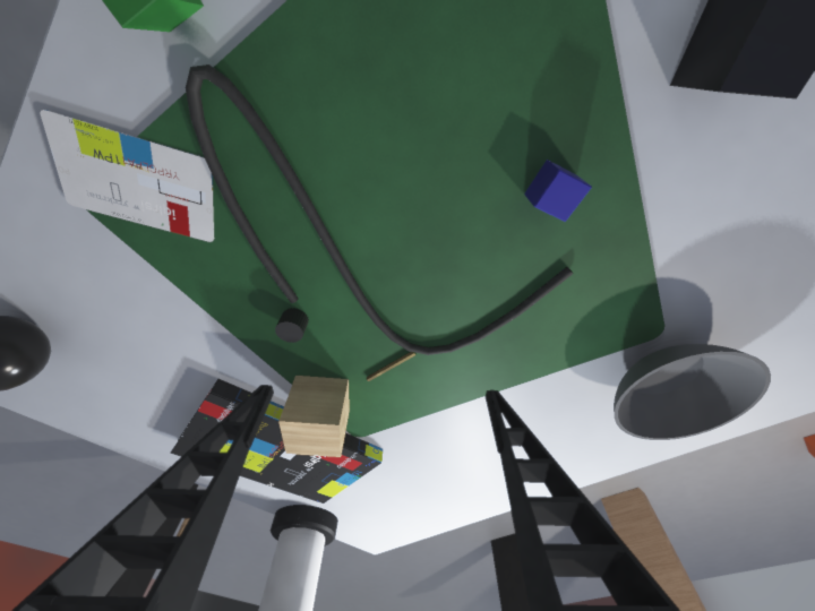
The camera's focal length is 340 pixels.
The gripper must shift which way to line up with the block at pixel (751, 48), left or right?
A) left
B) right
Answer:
B
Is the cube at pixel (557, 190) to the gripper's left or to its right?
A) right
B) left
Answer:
A
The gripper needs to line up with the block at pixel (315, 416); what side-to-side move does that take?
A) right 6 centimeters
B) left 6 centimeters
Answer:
B
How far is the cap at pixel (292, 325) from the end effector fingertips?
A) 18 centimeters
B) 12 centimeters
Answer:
B
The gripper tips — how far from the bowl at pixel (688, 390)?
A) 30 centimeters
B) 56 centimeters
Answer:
A
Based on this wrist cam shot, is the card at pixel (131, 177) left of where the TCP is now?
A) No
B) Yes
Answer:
B
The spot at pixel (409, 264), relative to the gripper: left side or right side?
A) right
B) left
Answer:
A
